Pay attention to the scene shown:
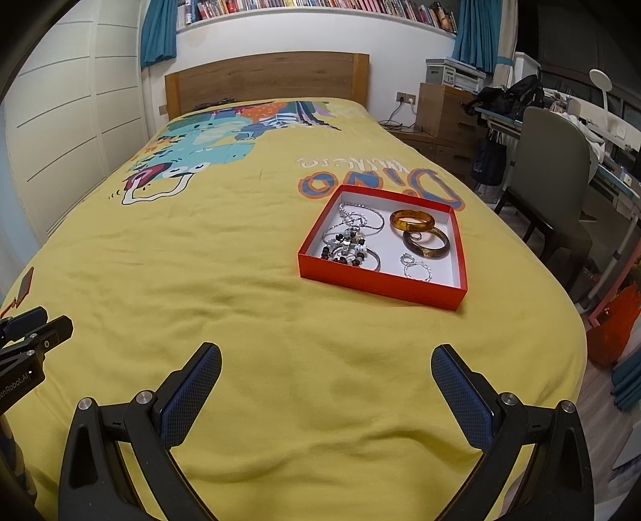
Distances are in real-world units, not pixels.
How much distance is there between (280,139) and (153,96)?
166.6 cm

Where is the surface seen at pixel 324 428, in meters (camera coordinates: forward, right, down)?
(0.170, -0.002, 0.123)

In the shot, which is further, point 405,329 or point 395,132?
point 395,132

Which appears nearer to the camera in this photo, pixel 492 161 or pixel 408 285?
pixel 408 285

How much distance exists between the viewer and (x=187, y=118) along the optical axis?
1193mm

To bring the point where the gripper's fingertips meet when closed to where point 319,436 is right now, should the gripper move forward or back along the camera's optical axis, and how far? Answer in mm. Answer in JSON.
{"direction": "forward", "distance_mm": 35}

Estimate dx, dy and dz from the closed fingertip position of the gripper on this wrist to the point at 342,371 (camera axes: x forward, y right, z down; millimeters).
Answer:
(81, 14, 51)

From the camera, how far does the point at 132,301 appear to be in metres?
0.266

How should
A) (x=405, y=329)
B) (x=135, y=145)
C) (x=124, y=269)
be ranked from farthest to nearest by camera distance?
(x=135, y=145), (x=124, y=269), (x=405, y=329)

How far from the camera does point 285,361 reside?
218 millimetres

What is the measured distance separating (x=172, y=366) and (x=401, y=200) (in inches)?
16.36

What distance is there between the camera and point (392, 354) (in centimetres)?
22.3

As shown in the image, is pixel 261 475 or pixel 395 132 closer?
pixel 261 475

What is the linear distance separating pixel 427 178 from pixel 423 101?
155.3cm

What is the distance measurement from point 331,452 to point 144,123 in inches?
93.93

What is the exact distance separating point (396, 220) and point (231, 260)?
0.251 m

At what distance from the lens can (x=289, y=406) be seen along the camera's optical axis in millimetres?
185

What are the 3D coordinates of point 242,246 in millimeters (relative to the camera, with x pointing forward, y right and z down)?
(341, -121, -39)

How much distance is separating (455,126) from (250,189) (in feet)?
5.486

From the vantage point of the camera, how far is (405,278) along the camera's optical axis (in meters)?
0.260

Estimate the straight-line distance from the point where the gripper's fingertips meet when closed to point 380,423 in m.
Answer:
0.101

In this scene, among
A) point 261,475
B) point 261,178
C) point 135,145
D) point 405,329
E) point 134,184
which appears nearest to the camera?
point 261,475

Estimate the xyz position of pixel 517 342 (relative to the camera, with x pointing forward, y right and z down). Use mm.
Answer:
(225, 231, 83)

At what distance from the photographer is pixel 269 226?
0.375 meters

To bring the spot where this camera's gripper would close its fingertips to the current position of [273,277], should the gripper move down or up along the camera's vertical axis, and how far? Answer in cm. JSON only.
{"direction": "up", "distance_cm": 3.3}

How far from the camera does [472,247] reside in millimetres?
354

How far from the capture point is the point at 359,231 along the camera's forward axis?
0.378m
